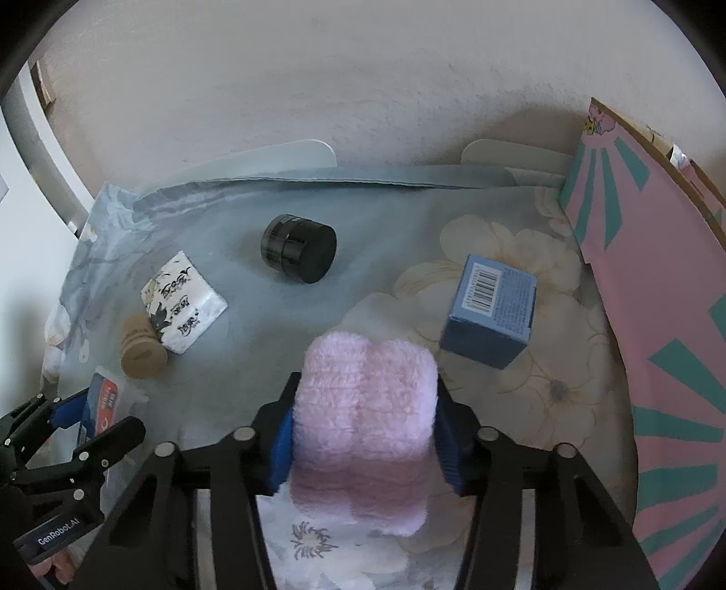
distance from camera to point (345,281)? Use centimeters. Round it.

approximately 16 cm

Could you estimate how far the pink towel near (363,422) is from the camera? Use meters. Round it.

approximately 0.08 m

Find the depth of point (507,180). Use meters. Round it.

approximately 0.19 m

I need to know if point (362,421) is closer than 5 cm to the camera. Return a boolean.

false

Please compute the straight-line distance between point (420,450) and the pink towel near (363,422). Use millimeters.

approximately 22 mm

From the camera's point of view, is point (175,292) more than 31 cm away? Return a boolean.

false

